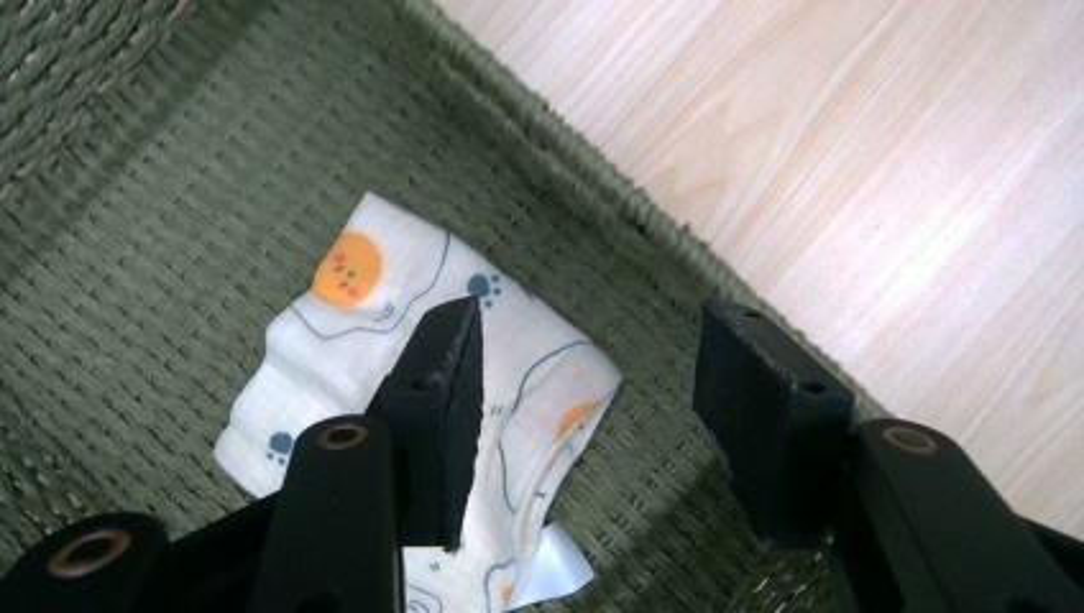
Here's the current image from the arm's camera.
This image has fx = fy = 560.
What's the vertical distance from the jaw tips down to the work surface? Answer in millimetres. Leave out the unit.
142
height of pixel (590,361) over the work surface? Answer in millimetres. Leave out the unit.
20
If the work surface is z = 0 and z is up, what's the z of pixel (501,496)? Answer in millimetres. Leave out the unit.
34
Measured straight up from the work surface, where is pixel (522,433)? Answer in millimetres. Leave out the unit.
30
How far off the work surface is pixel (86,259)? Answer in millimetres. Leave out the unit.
0
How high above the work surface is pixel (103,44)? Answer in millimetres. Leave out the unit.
20
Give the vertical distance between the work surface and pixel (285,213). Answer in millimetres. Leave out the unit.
0
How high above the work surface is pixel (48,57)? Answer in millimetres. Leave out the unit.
33
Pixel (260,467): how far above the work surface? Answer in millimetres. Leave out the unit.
19
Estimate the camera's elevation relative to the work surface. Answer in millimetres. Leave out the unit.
256
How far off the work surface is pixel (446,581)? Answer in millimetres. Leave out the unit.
28
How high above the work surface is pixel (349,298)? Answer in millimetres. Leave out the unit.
21
